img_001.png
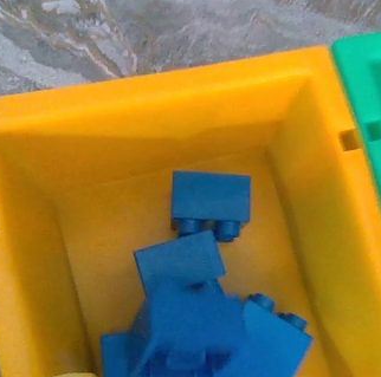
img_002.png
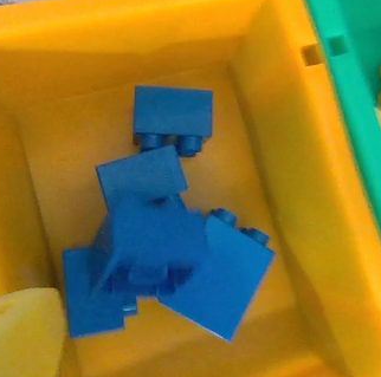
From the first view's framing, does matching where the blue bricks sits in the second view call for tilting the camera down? Yes
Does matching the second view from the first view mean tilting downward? Yes
